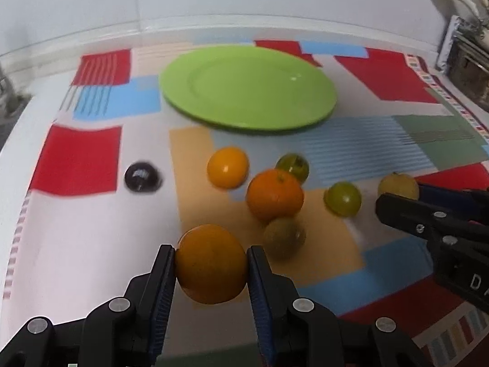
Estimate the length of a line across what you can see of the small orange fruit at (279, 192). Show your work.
True size ~ 4.0 cm
Edges: (246, 201), (301, 188)
Apparent size = sqrt((301 - 246)**2 + (201 - 188)**2) = 57 px
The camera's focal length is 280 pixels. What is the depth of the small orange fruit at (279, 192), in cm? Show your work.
Depth = focal length * true size / apparent size = 280 * 4.0 / 57 = 19.6 cm
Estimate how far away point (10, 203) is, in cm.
21.1
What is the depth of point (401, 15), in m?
0.417
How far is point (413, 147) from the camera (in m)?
0.270
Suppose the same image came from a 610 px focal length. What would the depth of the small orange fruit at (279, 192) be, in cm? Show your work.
Depth = focal length * true size / apparent size = 610 * 4.0 / 57 = 42.8 cm
